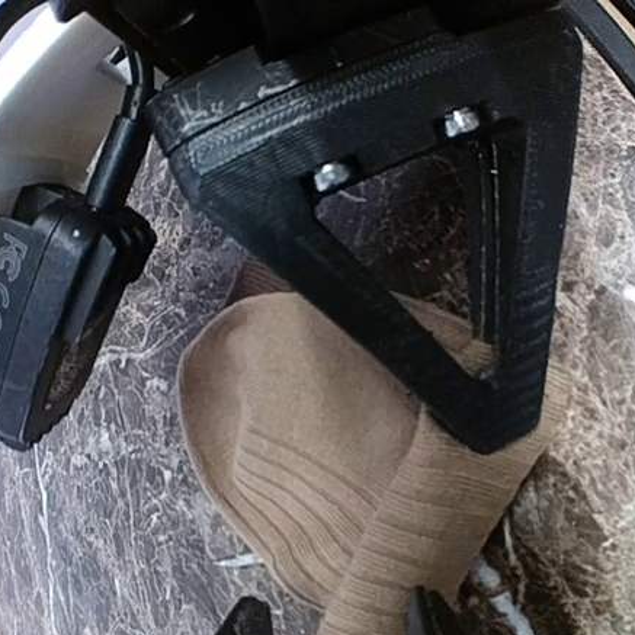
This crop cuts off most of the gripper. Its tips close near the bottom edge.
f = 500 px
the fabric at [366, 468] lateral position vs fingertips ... 8 mm right
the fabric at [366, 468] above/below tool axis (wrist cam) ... 4 mm up
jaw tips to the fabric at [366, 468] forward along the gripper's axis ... 42 mm
